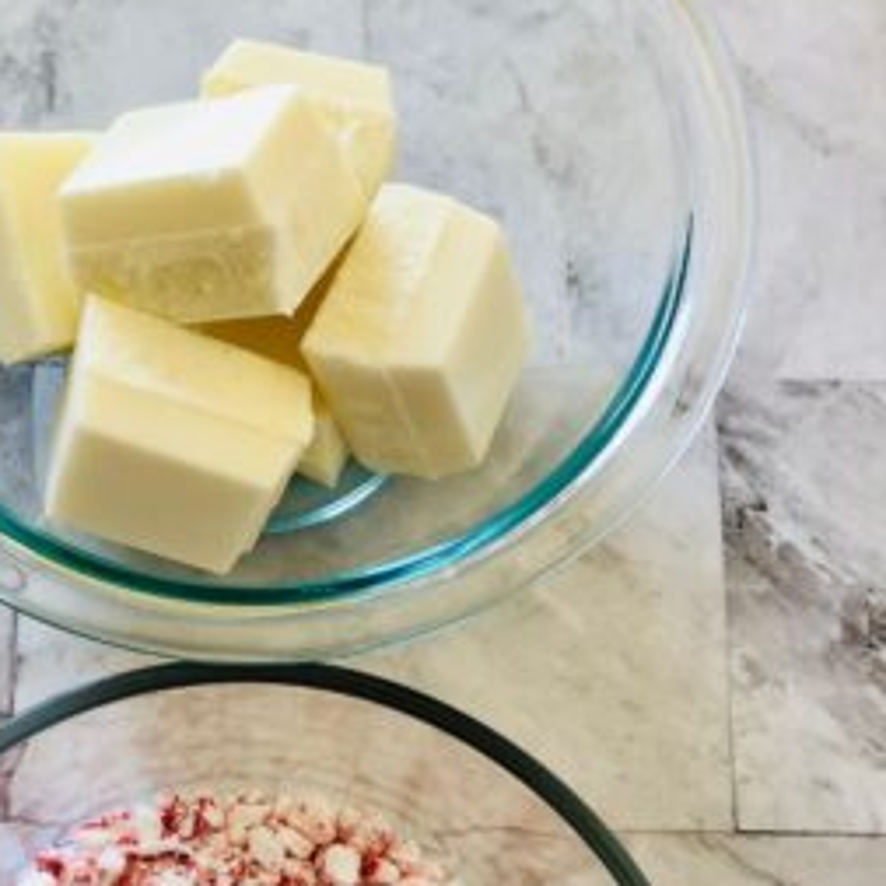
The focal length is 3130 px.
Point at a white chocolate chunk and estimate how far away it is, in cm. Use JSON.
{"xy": [211, 208], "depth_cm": 53.0}
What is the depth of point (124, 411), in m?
0.541
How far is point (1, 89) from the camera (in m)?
0.579
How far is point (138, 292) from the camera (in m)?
0.543
